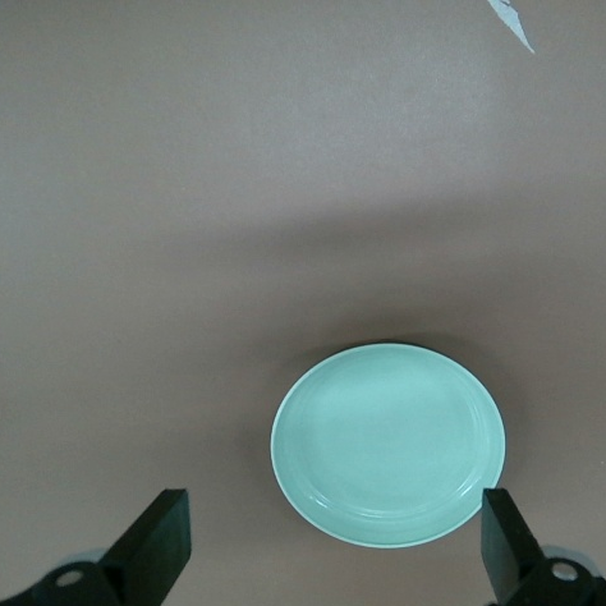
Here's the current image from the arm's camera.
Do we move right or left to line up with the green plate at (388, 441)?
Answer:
Right
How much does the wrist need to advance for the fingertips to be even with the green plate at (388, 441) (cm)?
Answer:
26.7 cm
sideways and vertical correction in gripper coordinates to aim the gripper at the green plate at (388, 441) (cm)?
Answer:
Right 2.7 cm; down 7.5 cm
